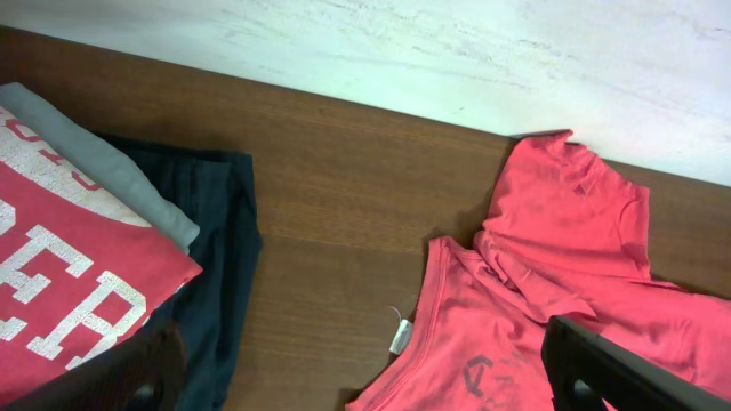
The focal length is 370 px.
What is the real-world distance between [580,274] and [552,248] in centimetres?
4.3

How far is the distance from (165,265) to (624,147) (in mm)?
466

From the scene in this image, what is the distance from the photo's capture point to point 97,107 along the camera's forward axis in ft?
1.053

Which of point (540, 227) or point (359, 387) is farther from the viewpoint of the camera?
point (540, 227)

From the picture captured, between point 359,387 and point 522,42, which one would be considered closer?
point 522,42

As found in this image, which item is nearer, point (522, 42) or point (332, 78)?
point (522, 42)

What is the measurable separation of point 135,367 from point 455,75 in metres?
0.308

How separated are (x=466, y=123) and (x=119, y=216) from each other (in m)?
0.327

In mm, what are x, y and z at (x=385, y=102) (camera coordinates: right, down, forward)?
(18, -106, 375)

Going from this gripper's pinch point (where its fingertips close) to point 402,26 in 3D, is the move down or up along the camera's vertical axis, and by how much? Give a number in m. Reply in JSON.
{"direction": "up", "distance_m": 0.164}

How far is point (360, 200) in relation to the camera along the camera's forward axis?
1.194 feet

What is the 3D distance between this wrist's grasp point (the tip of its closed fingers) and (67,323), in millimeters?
196

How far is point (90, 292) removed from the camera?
0.675 ft

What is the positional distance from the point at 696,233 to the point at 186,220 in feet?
1.891

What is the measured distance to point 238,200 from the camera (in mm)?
320

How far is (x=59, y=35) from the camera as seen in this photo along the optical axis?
1.052 feet

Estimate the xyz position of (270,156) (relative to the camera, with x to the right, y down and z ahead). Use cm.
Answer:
(-9.2, -4.7, 35.0)

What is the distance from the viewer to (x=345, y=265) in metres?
0.350

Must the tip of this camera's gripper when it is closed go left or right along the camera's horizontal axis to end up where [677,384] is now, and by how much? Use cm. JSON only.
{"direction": "right", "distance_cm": 5.3}

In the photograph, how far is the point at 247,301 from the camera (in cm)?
31.4

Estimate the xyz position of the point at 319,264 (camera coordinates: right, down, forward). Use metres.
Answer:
(-0.045, 0.053, 0.344)

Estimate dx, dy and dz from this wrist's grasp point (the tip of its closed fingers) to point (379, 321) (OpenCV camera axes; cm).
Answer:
(1.2, 7.4, 25.3)

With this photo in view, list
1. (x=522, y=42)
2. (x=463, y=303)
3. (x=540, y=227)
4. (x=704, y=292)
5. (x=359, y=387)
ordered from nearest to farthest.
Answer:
1. (x=522, y=42)
2. (x=359, y=387)
3. (x=463, y=303)
4. (x=540, y=227)
5. (x=704, y=292)

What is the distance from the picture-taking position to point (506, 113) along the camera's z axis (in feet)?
1.215

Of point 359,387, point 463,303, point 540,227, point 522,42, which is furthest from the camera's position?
point 540,227

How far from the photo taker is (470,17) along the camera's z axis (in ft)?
0.827
